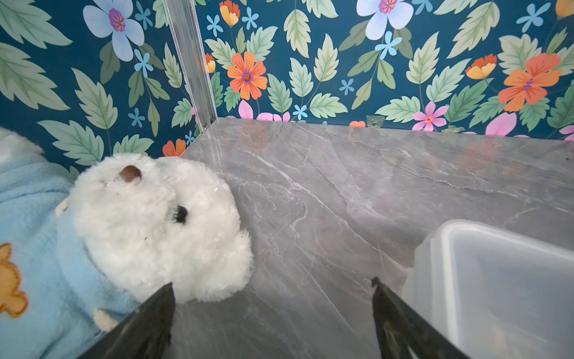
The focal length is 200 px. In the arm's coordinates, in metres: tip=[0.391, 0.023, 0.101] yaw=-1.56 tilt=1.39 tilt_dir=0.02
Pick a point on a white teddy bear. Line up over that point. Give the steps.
White teddy bear: pixel (142, 227)
Going straight down, the gripper lands at: (281, 354)
Error right in the picture ≈ -0.087 m
Error up in the picture ≈ 0.040 m
Picture right, in the arm's axes = (cos(yaw), sin(yaw)) = (cos(-1.56), sin(-1.56)) = (0.011, -1.000)
Picture up, in the arm's axes = (-sin(yaw), cos(yaw)) = (1.000, 0.011)
Move = error right × picture right + error up × picture up = -0.087 × (0.011, -1.000) + 0.040 × (1.000, 0.011) = (0.039, 0.087) m
New position = tip + move = (0.391, 0.023) + (0.039, 0.087) = (0.430, 0.110) m
Distance to move = √(0.039² + 0.087²) = 0.095 m
Lined up before the move (within 0.02 m)? 0.095 ≥ 0.02, so no
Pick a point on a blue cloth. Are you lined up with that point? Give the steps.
Blue cloth: pixel (64, 286)
Going straight down, the gripper lands at: (281, 354)
Error right in the picture ≈ -0.124 m
Error up in the picture ≈ 0.012 m
Picture right, in the arm's axes = (cos(yaw), sin(yaw)) = (cos(-1.56), sin(-1.56)) = (0.011, -1.000)
Picture up, in the arm's axes = (-sin(yaw), cos(yaw)) = (1.000, 0.011)
Move = error right × picture right + error up × picture up = -0.124 × (0.011, -1.000) + 0.012 × (1.000, 0.011) = (0.011, 0.124) m
New position = tip + move = (0.391, 0.023) + (0.011, 0.124) = (0.402, 0.147) m
Distance to move = √(0.011² + 0.124²) = 0.124 m
Lined up (within 0.02 m)? 0.124 ≥ 0.02, so no
